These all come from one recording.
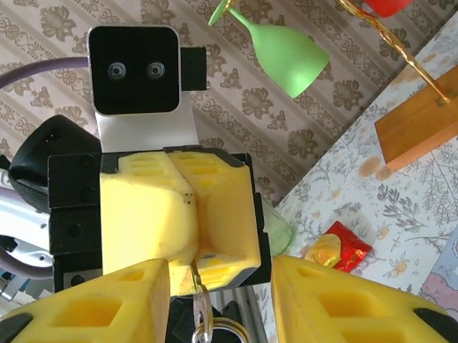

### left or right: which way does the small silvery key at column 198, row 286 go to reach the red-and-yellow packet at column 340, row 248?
right

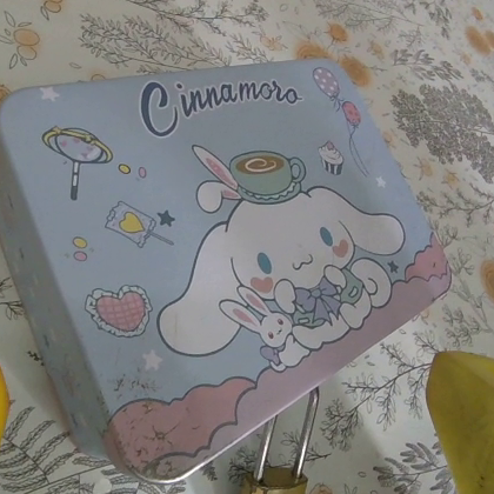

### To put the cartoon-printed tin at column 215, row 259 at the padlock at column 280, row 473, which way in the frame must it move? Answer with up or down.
down

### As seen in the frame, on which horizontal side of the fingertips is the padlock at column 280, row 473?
right

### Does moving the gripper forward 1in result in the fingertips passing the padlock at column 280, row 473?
no

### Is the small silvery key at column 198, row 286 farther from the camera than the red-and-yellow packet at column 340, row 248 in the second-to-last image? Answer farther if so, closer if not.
closer

